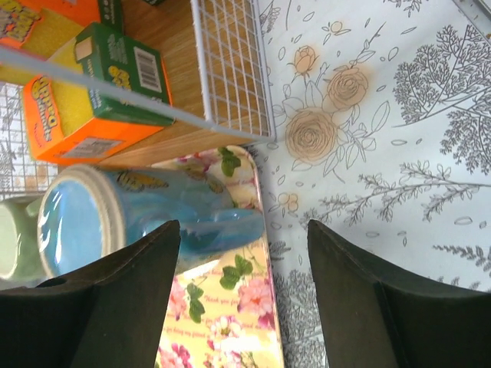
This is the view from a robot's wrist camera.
If the image gets a direction arrow showing which way the green mug must move to reach the gripper, does it point right or left? Answer in JSON.
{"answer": "right"}
If the photo were flipped vertically, which side would the green mug be on, right or left? Answer in JSON.
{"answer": "left"}
